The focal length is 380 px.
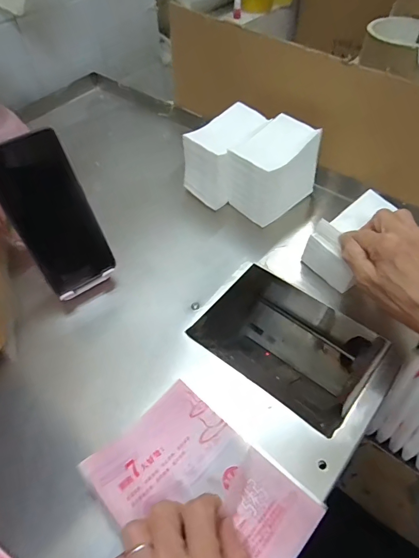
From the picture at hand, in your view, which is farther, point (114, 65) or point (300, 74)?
point (114, 65)

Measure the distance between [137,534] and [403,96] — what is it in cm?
47.9

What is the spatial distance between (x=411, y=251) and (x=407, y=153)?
0.178 metres

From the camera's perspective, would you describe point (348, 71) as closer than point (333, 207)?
Yes

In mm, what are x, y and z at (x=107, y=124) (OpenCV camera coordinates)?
(-178, -271, 673)

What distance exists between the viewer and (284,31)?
1103 millimetres

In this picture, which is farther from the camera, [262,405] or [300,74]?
[300,74]

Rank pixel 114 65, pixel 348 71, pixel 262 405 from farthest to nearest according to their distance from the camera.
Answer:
pixel 114 65, pixel 348 71, pixel 262 405

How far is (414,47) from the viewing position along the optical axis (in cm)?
48.1

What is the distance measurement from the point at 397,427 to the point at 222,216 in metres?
0.331

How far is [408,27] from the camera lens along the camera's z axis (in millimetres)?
530

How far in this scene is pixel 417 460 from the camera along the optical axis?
1.368 ft

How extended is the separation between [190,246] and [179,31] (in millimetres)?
317

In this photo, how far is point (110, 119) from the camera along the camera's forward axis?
0.684m

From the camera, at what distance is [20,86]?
2.213ft

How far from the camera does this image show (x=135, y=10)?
761 millimetres

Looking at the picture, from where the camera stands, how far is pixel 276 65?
1.594ft

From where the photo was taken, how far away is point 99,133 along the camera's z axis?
2.117 ft

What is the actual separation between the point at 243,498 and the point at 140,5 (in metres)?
0.864

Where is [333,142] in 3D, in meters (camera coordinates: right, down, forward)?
(0.162, -0.180, 0.504)

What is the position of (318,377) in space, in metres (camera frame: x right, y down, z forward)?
(0.161, 0.146, 0.569)

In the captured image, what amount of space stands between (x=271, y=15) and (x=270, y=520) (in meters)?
1.213

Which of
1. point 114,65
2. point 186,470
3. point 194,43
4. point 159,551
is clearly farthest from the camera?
point 114,65
